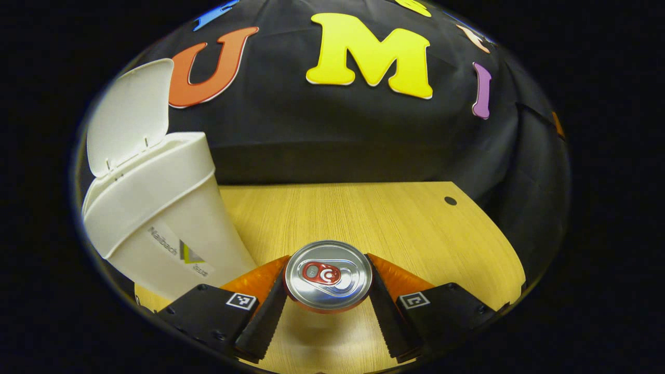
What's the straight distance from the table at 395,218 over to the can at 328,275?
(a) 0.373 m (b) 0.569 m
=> a
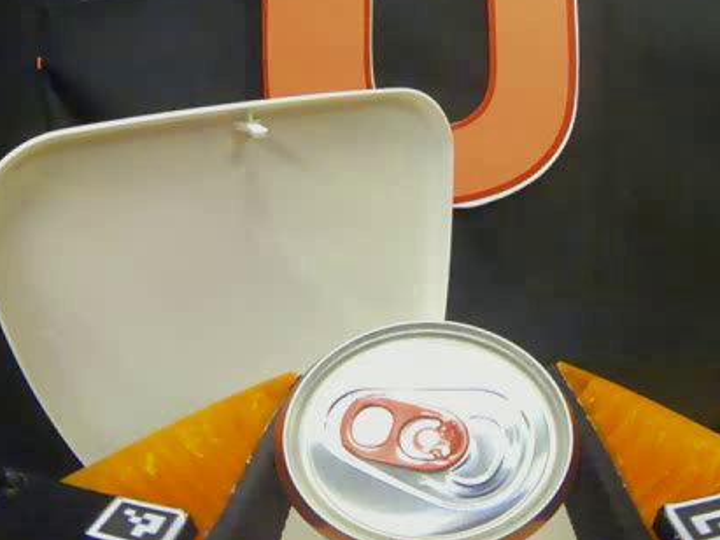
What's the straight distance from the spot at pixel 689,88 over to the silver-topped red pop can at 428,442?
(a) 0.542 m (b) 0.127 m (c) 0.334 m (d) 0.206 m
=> c
